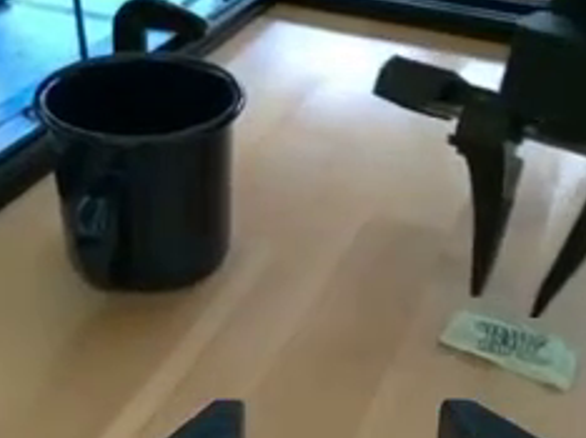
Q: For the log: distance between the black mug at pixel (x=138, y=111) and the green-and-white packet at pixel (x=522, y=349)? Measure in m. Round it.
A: 0.23 m.
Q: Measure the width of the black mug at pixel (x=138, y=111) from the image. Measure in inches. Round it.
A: 3 in.
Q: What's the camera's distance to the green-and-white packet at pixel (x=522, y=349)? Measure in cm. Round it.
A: 39 cm.
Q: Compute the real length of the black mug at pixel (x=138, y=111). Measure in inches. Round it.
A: 5 in.
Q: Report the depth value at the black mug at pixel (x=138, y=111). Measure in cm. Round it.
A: 44 cm.
